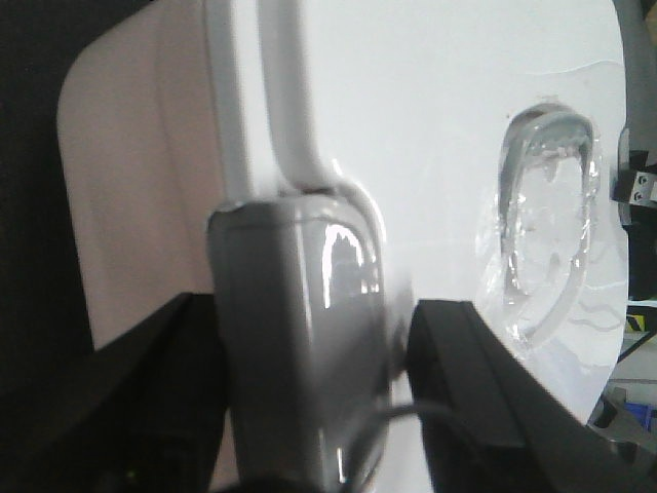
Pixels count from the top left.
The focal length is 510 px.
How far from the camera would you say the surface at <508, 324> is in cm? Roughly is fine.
About 18 centimeters.

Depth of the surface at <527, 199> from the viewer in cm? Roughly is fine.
About 18 centimeters.

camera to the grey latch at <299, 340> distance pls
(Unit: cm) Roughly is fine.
About 9 centimeters.

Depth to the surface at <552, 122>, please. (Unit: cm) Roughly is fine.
About 18 centimeters.

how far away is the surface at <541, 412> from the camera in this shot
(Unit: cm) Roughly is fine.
About 7 centimeters.

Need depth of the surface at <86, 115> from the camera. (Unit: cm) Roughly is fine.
About 13 centimeters.

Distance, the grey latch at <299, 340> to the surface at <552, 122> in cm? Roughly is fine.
About 14 centimeters.

